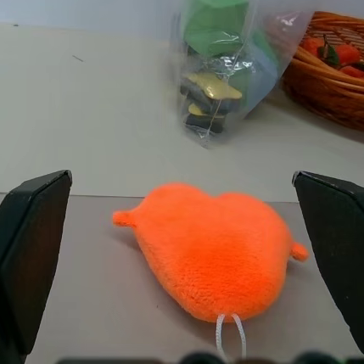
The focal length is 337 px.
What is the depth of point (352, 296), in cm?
7.4
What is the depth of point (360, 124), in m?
0.365
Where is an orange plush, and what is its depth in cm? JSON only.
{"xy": [214, 248], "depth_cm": 16.7}
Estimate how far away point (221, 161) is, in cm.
28.4
